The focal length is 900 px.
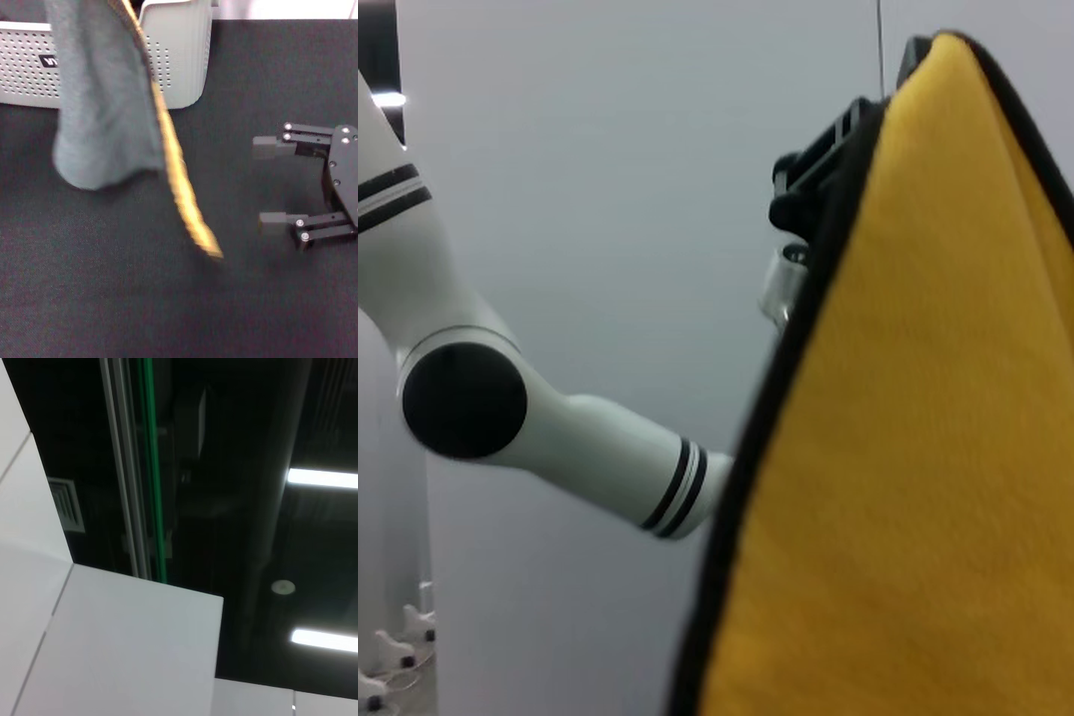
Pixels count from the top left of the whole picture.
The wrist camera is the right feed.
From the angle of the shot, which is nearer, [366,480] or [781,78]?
[781,78]

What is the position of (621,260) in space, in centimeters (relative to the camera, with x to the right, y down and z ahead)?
(-8.1, -8.3, 77.1)

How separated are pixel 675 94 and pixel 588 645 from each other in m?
0.47

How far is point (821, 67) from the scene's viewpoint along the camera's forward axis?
0.77 m

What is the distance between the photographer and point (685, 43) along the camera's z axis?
77.0 cm

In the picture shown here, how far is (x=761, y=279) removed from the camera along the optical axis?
76.8 cm

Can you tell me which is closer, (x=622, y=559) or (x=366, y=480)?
(x=622, y=559)

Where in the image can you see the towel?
(952,449)

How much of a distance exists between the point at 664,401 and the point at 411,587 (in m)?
3.12

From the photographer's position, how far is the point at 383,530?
3.24 metres

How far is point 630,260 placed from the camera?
771 mm

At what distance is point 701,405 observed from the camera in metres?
0.77

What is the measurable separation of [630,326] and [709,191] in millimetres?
133

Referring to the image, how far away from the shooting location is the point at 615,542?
769 mm

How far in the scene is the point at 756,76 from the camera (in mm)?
769

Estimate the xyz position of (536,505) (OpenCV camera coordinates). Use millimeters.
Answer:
(-153, 125, 770)

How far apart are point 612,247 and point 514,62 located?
0.579 feet

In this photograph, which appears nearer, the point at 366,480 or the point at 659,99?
the point at 659,99
